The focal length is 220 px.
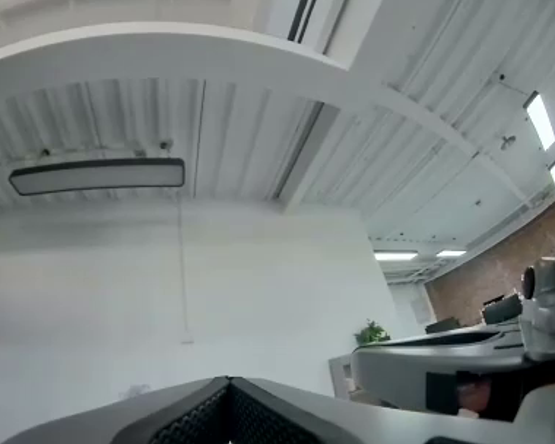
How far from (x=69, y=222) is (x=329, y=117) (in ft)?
7.426

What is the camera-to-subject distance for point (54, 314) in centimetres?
94.1

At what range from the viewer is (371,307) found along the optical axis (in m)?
1.994

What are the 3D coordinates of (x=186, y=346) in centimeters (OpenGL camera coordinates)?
(-58.2, -81.4, -120.2)

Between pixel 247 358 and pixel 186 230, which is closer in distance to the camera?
pixel 247 358

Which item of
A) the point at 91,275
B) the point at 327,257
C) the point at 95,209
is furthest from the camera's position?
the point at 327,257

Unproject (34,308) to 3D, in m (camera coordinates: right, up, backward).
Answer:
(-1.692, -0.540, -0.888)

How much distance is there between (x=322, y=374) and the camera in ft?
4.639

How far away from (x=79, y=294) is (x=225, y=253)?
119.0 cm

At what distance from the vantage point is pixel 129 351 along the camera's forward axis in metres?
1.033

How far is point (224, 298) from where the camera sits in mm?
1521

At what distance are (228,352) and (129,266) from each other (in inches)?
38.97

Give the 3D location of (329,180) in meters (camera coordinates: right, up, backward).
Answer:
(0.540, 0.437, -2.355)

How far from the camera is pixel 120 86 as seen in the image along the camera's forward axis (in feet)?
3.527

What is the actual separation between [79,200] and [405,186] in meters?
3.599

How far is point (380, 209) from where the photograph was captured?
304.6 centimetres

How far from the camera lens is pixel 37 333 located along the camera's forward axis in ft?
2.646

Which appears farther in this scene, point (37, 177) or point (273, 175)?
point (273, 175)

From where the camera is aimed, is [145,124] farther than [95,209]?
No

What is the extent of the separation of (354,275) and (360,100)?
1530 mm

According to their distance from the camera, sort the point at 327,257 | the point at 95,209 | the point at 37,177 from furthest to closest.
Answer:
1. the point at 327,257
2. the point at 95,209
3. the point at 37,177

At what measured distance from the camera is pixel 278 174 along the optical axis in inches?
83.00

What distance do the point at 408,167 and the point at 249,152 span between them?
180.7 centimetres
